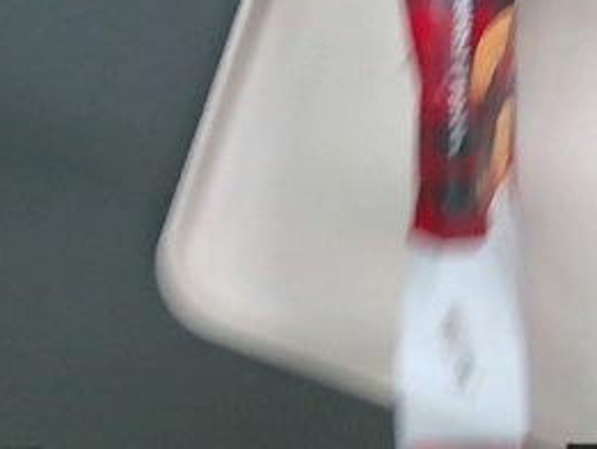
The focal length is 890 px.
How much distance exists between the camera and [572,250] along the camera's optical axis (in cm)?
37.6

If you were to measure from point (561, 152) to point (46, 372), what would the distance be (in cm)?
25.4

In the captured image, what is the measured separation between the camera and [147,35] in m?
0.375

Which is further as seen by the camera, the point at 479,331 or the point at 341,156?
the point at 341,156

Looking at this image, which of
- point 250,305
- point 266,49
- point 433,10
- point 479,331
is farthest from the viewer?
point 250,305

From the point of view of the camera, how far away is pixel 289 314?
40.1 cm

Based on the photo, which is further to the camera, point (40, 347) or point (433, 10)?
point (40, 347)

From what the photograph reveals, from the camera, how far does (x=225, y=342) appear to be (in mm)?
410

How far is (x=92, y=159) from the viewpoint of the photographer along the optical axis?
393mm

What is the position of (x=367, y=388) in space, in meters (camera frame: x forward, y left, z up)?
(0.408, -0.032, -0.074)

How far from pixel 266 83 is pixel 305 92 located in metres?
0.017

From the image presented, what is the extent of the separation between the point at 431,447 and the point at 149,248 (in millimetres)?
164

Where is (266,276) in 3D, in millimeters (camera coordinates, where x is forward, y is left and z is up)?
(397, 14, -22)

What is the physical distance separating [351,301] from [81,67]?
15.4 centimetres

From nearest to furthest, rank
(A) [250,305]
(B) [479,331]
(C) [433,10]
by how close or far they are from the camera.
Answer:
(C) [433,10] < (B) [479,331] < (A) [250,305]

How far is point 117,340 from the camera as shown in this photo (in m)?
0.417

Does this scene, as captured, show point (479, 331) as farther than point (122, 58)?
No

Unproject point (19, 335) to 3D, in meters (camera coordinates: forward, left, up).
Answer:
(0.422, 0.127, -0.050)

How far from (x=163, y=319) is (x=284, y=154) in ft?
0.314

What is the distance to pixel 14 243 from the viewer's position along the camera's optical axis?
409mm

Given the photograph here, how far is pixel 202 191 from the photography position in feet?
1.279

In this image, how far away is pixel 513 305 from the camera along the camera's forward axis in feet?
0.949

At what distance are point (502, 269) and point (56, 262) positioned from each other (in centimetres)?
21.3
